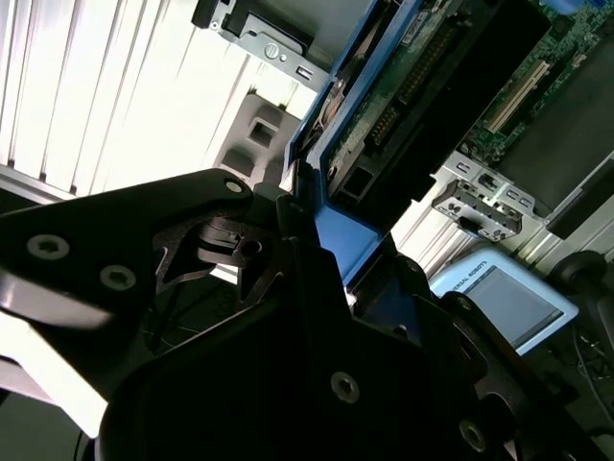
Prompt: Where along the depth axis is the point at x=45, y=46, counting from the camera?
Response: 16.5 inches.

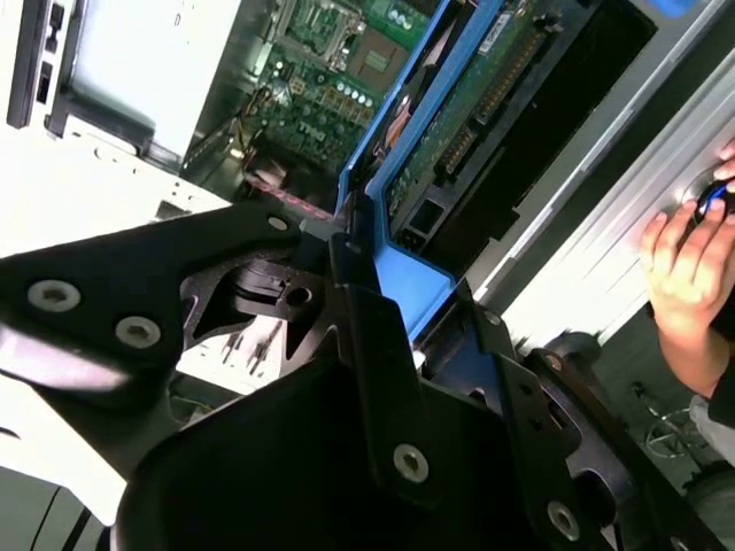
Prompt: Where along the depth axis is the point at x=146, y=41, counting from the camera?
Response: 10.6 inches.

